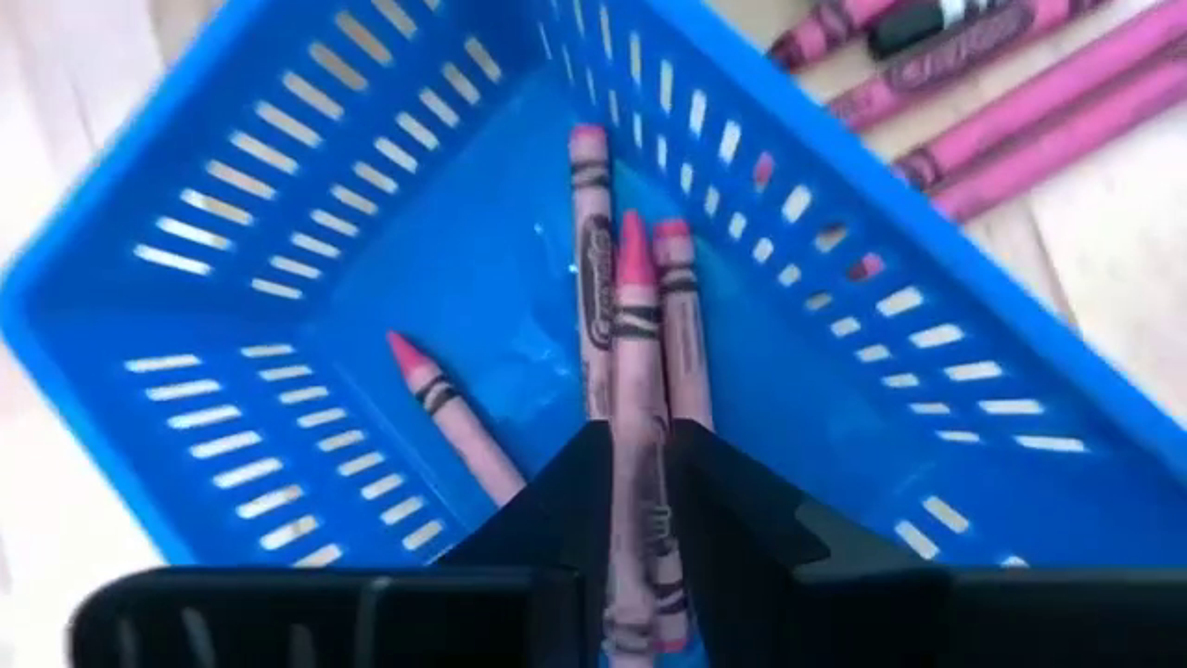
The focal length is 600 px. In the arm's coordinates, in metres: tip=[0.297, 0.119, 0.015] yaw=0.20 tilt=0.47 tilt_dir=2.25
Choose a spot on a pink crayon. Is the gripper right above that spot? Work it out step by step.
Pink crayon: pixel (637, 353)
Going straight down, the gripper lands at: (651, 440)
Gap right in the image ≈ -0.004 m
Gap up in the image ≈ 0.016 m
Image right, in the arm's axes = (cos(yaw), sin(yaw)) = (cos(0.20), sin(0.20)) = (0.980, 0.199)
Image up, in the arm's axes = (-sin(yaw), cos(yaw)) = (-0.199, 0.980)
Move = gap right * image right + gap up * image up = -0.004 * (0.980, 0.199) + 0.016 * (-0.199, 0.980) = (-0.007, 0.015) m
New position = tip + move = (0.297, 0.119) + (-0.007, 0.015) = (0.290, 0.134) m
Distance to move = sqrt((-0.007)^2 + 0.015^2) = 0.017 m
Lined up (within 0.02 m)? 0.017 < 0.02, so yes
